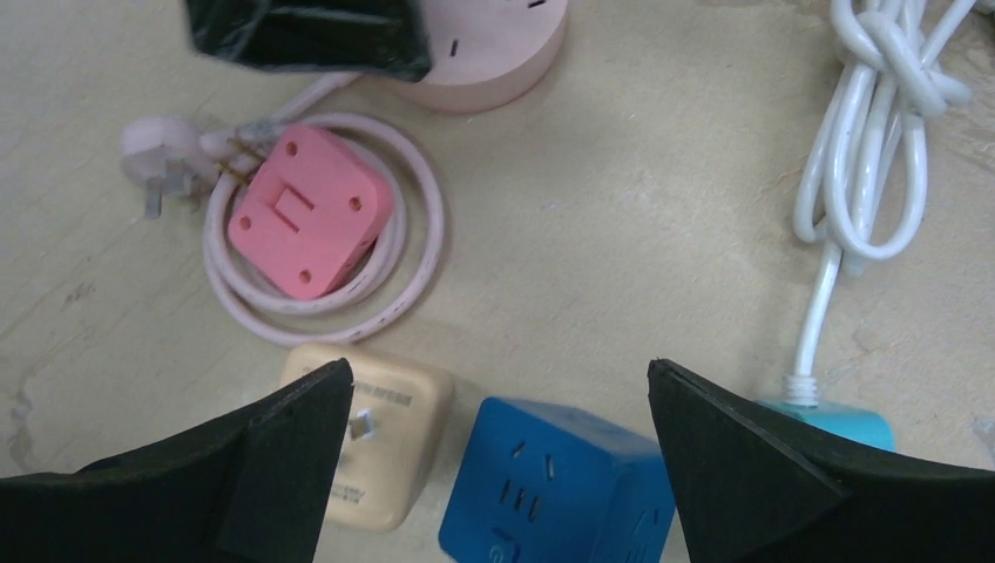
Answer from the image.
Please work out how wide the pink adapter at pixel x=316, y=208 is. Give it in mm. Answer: I'd estimate 58 mm.
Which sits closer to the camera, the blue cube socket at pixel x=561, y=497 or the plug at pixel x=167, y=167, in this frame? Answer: It looks like the blue cube socket is nearer.
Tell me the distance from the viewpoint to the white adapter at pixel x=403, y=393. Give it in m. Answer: Somewhere near 0.175 m.
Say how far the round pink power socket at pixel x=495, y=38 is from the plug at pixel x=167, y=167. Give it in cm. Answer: 15.1 cm
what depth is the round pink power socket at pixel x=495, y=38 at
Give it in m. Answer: Looks like 0.215 m.
